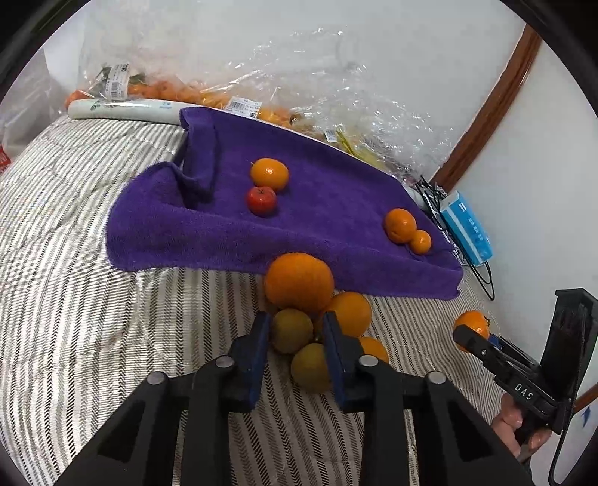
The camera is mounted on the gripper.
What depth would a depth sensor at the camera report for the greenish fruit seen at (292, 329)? 11.7 centimetres
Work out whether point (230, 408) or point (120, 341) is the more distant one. Point (120, 341)
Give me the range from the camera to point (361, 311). 13.7 centimetres
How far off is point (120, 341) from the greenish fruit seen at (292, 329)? 9.4 centimetres
